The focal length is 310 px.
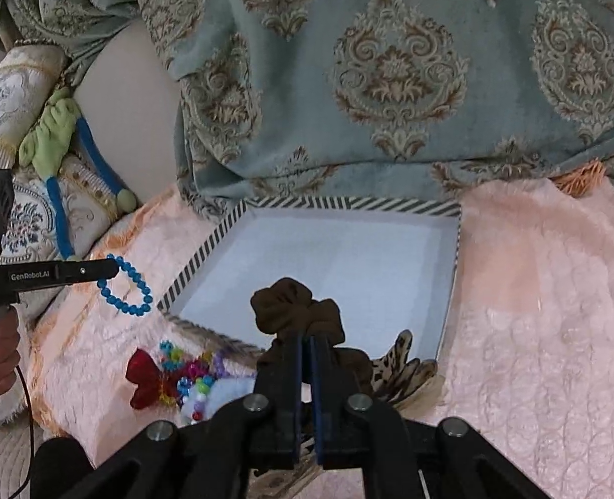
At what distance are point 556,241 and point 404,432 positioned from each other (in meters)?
0.354

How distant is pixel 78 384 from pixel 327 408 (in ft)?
1.536

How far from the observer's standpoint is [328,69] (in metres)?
0.419

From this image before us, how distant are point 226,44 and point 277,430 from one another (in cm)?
59.3

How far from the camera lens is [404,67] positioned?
36.9 centimetres

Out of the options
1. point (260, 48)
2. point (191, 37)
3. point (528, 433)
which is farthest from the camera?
point (191, 37)

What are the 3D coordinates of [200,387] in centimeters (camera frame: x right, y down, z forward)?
(-9.7, 12.6, 25.0)

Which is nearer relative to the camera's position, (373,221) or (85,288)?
(373,221)

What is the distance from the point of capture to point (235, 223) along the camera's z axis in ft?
1.553

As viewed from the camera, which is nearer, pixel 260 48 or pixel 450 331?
pixel 450 331

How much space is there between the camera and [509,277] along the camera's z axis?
27.2 cm

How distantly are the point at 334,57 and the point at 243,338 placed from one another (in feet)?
1.376

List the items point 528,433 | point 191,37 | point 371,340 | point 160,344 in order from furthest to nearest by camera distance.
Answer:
point 191,37 → point 160,344 → point 371,340 → point 528,433

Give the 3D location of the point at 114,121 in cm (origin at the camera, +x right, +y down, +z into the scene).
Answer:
(-55.0, -37.4, 70.2)

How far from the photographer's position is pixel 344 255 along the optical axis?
37.4 centimetres

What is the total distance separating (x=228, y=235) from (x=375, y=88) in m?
0.316

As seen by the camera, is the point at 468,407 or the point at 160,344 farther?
the point at 160,344

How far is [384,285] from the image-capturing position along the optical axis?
12.63 inches

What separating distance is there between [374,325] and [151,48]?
74.3 cm

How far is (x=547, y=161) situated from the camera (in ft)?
1.062

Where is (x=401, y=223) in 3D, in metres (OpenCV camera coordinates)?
(0.121, -0.033, 0.379)

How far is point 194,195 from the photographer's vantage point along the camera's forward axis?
61.5cm

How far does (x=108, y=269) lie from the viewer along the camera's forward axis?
0.772ft
